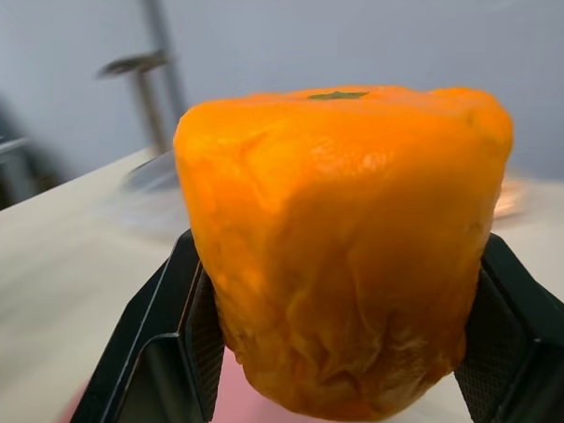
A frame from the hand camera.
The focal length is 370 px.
What's the camera depth reading for the point at (200, 224)? No need to be exact. Answer: around 0.06 m
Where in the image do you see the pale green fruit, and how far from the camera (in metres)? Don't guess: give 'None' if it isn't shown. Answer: None
From this vantage point, how far off is the fruit @ (348, 245)? No need to be exact. Don't guess: give 'None' if it isn't shown. Answer: around 0.05 m
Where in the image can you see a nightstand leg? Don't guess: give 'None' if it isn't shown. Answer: None
